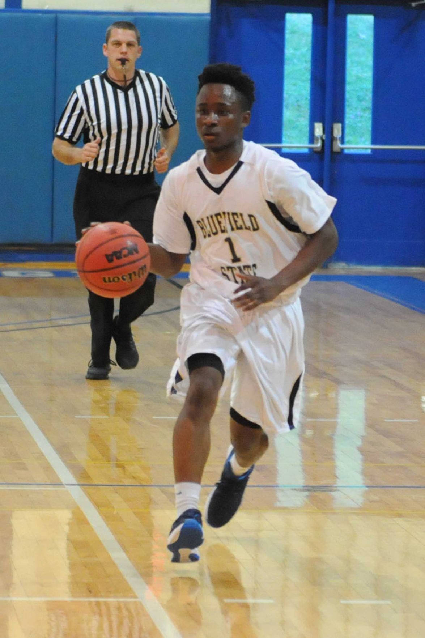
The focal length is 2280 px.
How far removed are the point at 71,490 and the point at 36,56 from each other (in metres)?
14.6

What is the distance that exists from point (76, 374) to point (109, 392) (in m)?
0.84

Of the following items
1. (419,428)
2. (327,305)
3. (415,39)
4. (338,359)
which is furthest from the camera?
(415,39)

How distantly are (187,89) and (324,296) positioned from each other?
442cm

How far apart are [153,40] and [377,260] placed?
135 inches

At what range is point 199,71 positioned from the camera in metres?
23.3

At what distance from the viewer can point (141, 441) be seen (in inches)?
414

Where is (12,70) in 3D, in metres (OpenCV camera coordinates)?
(-2.03, -2.52, 23.15)

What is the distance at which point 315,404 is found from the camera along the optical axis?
12.2 m

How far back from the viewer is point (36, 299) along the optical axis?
18.9 meters

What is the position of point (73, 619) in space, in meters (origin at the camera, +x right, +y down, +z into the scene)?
(-0.39, 0.84, 6.37)

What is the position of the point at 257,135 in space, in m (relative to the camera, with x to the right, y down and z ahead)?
(0.48, -1.94, 24.05)

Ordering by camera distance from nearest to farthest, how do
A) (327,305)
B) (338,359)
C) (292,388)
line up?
(292,388) < (338,359) < (327,305)

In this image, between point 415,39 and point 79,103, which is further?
point 415,39

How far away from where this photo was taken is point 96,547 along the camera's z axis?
300 inches

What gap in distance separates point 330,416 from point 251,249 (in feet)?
13.7

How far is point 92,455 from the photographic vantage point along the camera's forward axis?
32.7 ft

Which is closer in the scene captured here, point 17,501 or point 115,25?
point 17,501

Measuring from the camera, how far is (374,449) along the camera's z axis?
10.4m

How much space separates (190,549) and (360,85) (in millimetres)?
17233

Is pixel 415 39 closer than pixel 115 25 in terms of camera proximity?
No

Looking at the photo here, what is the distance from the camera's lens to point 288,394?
7.75 meters

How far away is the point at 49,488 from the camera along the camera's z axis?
8.96m
